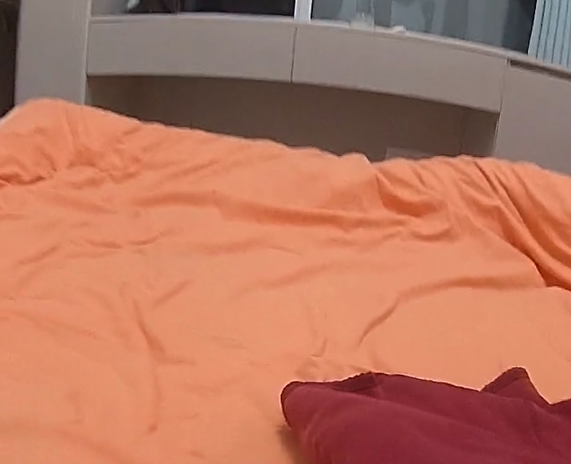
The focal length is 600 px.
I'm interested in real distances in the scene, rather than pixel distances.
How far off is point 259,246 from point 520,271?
0.41 meters

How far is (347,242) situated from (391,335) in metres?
0.31

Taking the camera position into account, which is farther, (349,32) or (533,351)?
(349,32)

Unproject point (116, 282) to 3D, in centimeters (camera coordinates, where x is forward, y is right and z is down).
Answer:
(66.6, -19.3, 5.3)

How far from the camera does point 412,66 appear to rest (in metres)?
1.86

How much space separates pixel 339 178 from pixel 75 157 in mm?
589

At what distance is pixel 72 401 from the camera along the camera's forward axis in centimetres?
41.1

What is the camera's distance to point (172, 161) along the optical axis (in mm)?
1243

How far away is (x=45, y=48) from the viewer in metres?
1.94

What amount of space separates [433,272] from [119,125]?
0.88 metres

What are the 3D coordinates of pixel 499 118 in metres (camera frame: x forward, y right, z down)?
(1.869, 0.695, -0.403)

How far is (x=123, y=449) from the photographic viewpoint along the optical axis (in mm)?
290

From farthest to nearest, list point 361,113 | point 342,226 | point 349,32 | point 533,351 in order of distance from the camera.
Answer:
1. point 361,113
2. point 349,32
3. point 342,226
4. point 533,351

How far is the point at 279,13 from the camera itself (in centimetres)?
257.5

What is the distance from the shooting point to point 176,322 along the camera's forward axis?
58.9 centimetres

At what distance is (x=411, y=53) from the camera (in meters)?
1.86

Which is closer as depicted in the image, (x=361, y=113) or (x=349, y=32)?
(x=349, y=32)

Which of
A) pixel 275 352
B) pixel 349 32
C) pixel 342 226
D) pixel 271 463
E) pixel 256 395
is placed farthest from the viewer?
pixel 349 32

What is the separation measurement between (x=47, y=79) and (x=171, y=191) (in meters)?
1.17

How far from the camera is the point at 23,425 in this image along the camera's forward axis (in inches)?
10.88

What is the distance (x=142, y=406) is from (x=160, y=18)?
1.73m

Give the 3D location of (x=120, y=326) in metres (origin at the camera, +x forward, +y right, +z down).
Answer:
(0.562, -0.161, 0.088)

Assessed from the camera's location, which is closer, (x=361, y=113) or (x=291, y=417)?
(x=291, y=417)
